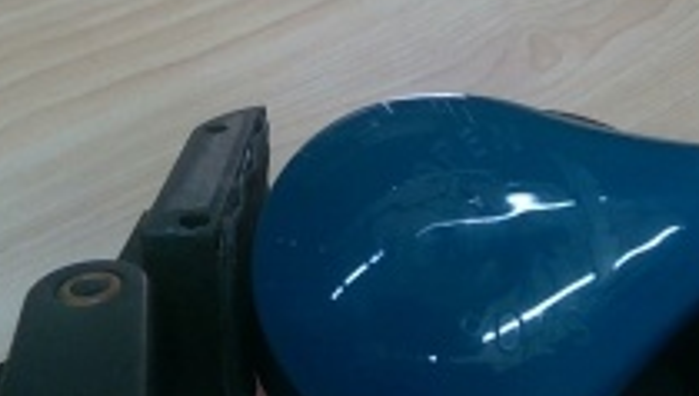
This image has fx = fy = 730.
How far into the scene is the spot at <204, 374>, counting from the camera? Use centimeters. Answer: 7.7
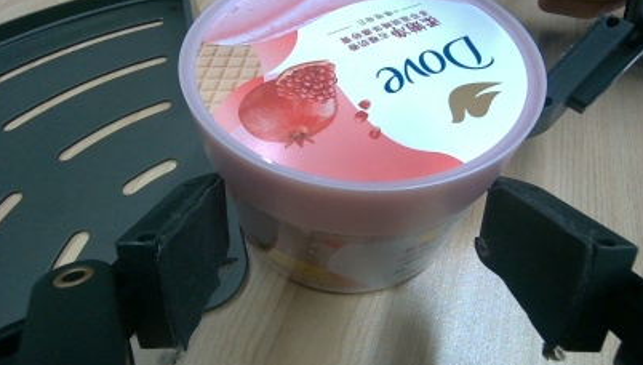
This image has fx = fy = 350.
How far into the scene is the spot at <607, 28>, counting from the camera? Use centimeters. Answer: 10.6
